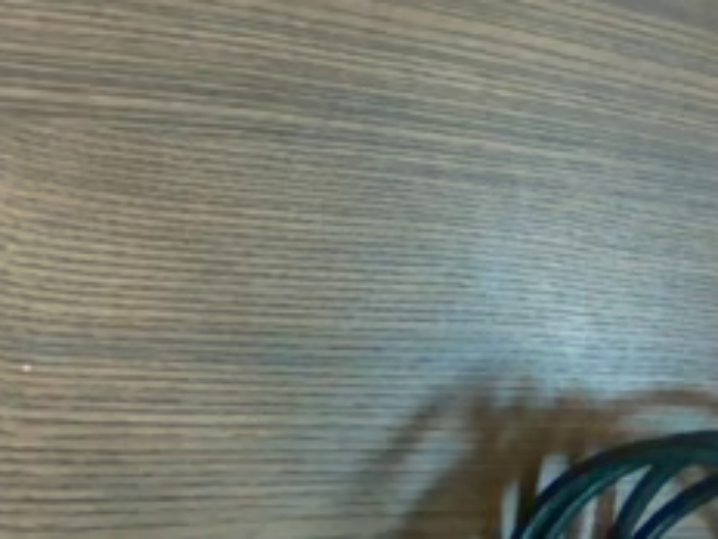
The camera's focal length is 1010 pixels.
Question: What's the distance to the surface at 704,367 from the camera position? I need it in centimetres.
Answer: 30.1 centimetres.

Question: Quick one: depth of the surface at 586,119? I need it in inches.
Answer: 10.9 inches.

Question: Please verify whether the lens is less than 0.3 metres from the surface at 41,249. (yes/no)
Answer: Yes.

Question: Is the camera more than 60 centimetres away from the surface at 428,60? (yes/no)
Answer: No.

